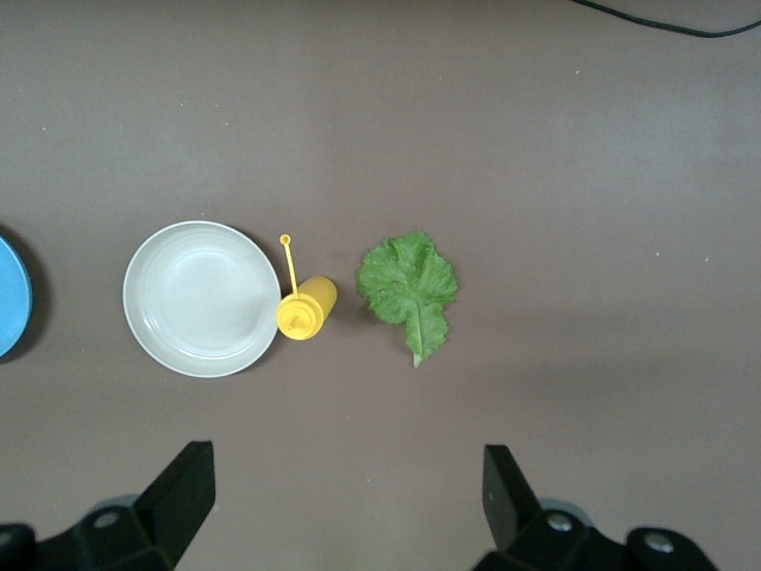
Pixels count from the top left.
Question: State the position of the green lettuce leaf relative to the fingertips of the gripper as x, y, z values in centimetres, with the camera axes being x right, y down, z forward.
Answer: (3.9, -6.6, 40.8)

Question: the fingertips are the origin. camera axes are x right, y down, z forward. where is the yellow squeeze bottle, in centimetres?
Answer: (-6.7, -3.8, 27.8)

